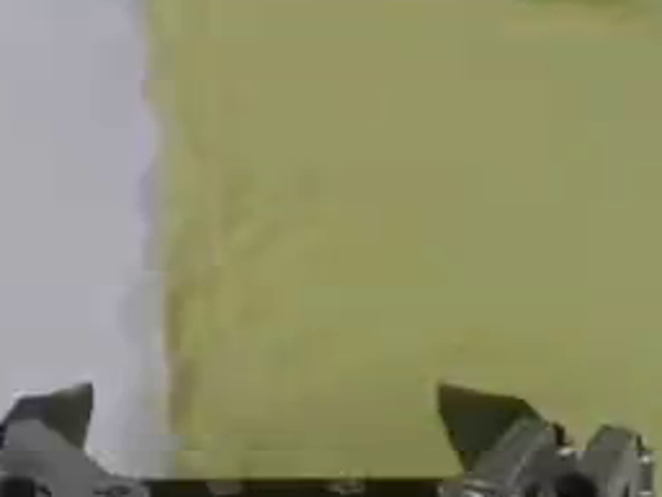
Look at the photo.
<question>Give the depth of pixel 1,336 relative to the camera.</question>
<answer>28cm.</answer>
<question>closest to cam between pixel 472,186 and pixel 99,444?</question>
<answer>Pixel 99,444.</answer>
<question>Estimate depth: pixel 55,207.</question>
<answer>35cm.</answer>
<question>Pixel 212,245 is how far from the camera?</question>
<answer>34cm.</answer>
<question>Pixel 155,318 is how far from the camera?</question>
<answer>30cm.</answer>
